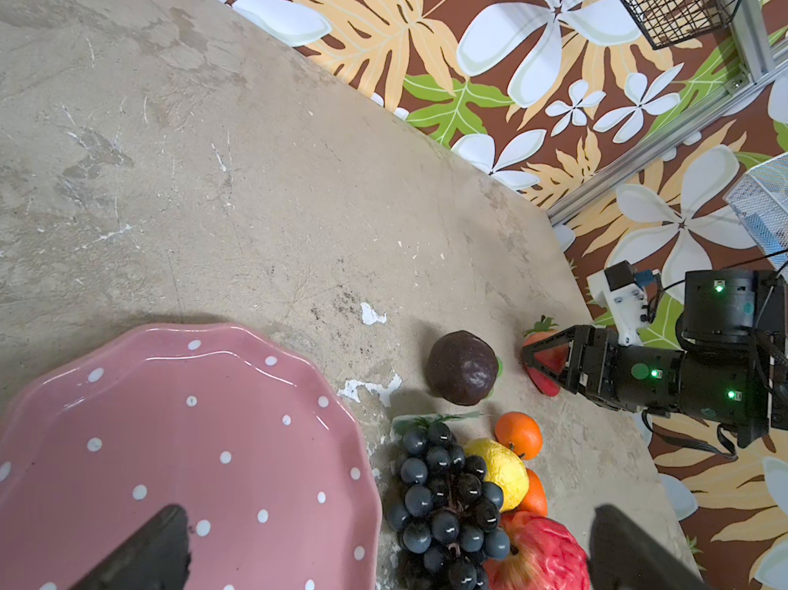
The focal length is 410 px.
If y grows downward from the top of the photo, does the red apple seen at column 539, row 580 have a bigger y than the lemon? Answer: yes
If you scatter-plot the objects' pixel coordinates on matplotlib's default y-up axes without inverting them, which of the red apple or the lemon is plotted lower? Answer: the lemon
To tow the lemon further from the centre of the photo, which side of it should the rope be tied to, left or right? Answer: right
